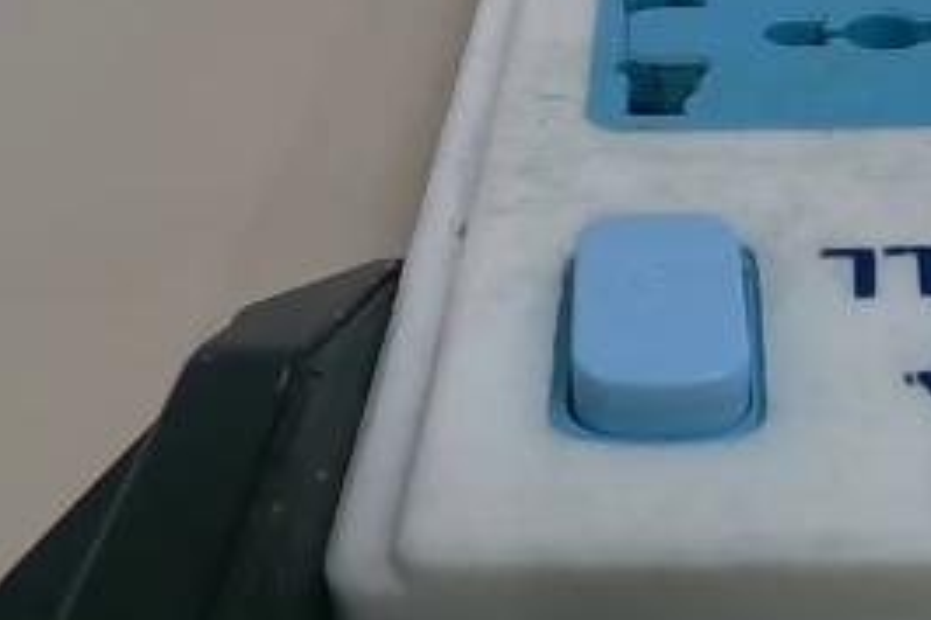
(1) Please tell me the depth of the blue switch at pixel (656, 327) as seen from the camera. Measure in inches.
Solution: Roughly 3.2 in from the viewpoint.
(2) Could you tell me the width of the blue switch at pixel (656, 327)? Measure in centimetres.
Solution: Close to 1.2 cm.
